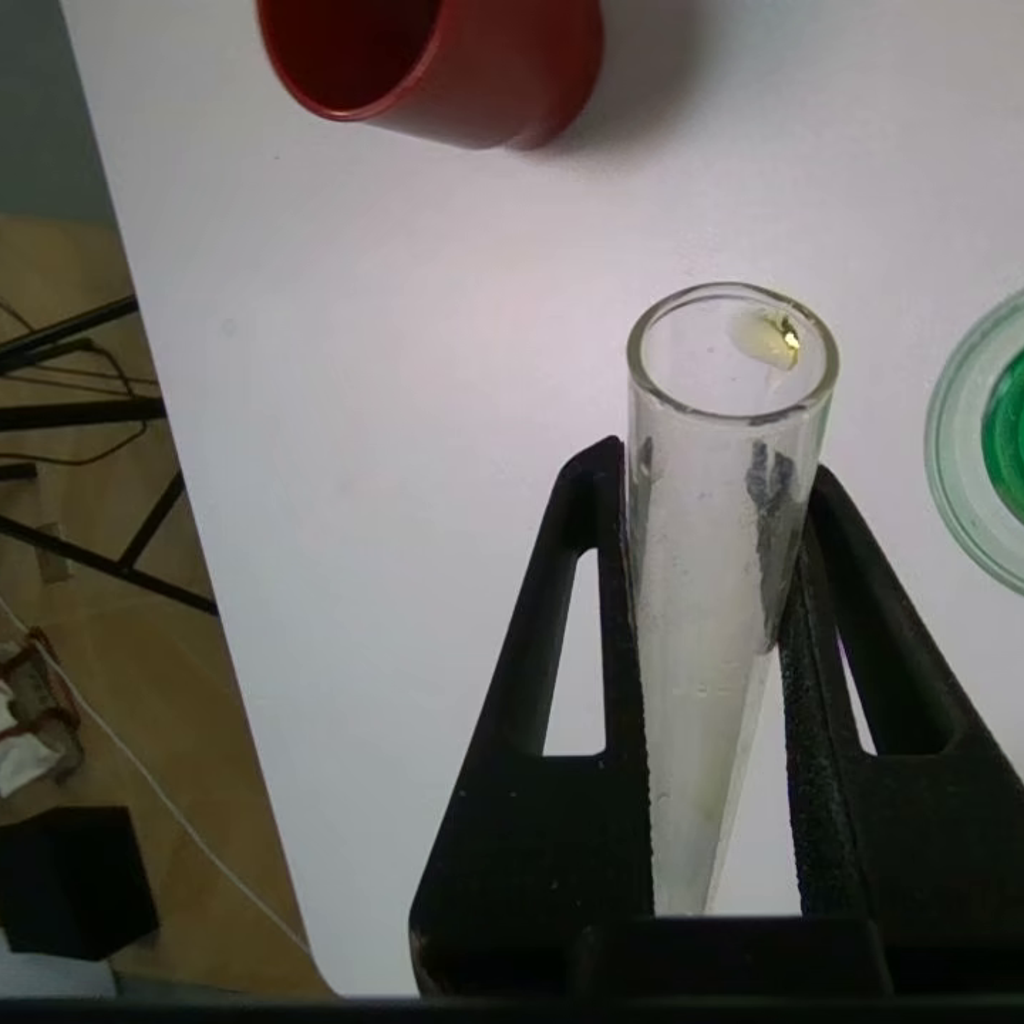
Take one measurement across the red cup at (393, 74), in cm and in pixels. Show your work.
Physical size ≈ 10.8 cm
Edges: (278, 74), (596, 74)
Size in the image = 596 − 278 = 318 px
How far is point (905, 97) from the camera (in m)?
0.284
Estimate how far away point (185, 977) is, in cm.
200.0
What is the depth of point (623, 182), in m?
0.336
